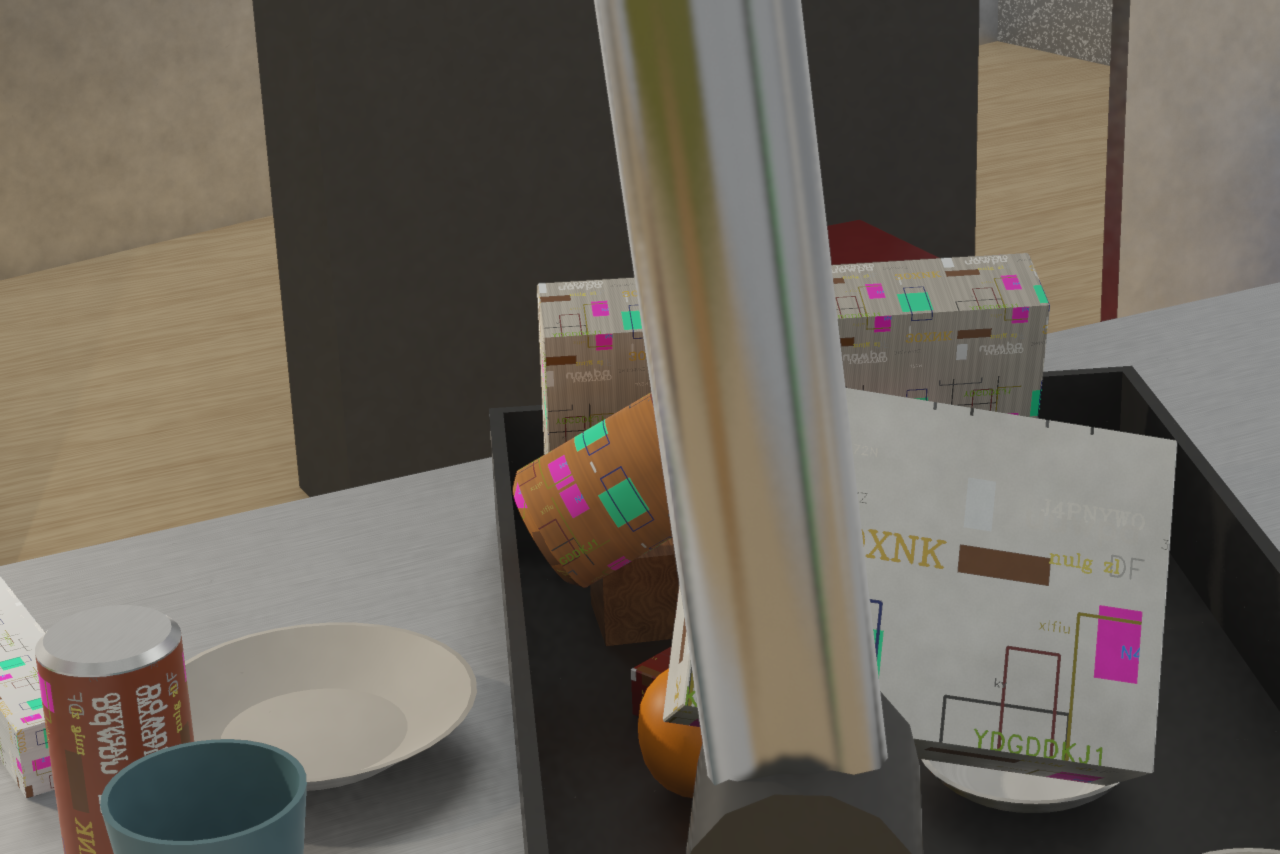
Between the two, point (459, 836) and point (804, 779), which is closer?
point (804, 779)

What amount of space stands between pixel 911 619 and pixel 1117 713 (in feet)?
0.334

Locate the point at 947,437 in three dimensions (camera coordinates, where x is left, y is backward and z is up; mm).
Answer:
(-140, -1106, -5)

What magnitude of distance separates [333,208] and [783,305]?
2114 millimetres

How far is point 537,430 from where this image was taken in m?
1.476

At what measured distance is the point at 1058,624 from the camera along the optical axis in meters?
1.092

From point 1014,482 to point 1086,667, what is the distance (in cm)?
8.9

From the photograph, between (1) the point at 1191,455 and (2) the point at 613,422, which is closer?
(2) the point at 613,422

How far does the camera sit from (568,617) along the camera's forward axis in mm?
1371

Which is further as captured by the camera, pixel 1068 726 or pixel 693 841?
pixel 1068 726

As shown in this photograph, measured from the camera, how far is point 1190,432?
62.84 inches

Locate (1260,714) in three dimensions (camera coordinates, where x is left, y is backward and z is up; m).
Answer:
(-0.318, -1.241, -0.147)

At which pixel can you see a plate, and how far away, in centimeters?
(332,695), 129.3 centimeters

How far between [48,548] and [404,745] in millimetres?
1824

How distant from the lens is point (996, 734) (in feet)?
3.532

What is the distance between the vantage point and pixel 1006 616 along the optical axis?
109.0 cm

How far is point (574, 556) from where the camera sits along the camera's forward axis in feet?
4.154

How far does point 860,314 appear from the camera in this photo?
1.335m
